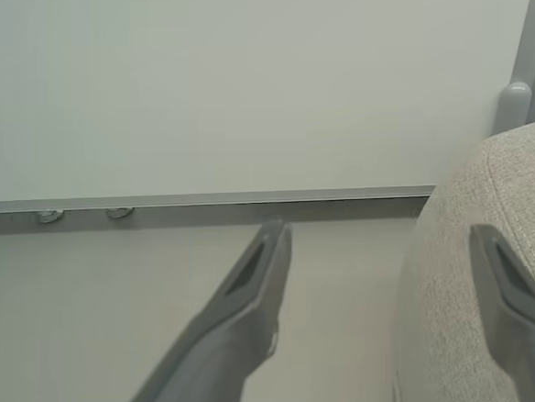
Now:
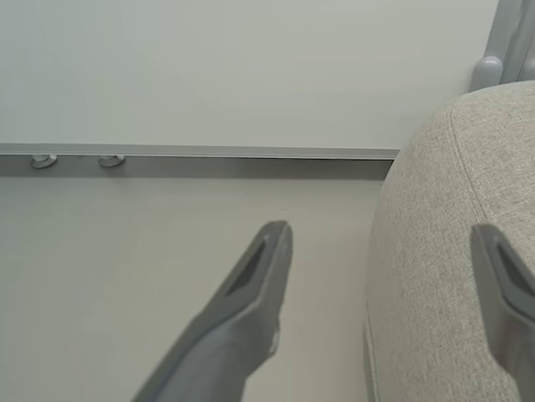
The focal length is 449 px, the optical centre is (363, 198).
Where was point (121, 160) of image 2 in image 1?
[130, 211]
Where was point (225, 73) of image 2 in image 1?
[232, 117]
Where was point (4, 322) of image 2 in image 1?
[3, 399]
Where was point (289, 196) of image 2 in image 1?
[305, 242]
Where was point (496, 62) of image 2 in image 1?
[525, 88]
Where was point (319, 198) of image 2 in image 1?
[338, 242]
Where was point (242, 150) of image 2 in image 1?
[254, 196]
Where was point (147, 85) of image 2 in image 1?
[151, 134]
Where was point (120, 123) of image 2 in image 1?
[124, 174]
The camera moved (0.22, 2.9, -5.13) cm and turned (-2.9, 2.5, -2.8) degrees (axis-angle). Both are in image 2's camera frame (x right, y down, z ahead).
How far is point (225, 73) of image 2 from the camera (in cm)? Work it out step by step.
Match in image 1: (232, 117)
Lens distortion: small
With the camera's turn undone = (232, 117) rotated by (2.9, -2.5, 2.8) degrees = (214, 85)
Shift in y = 85 − 73 = 12 px
Pixels from centre = 85 − 198 = -113 px
Depth = (focal length × move down − pixels from centre × move ahead) / shift = (449 × 2.9 − (-113) × (-5.13)) / 12 = (1302.1 − 579.69) / 12 = 722.41 / 12 = 60.2 cm
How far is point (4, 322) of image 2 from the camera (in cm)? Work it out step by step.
Match in image 1: (3, 399)
Lens distortion: too large to triangulate
Depth by eye ≈ 52.3 cm
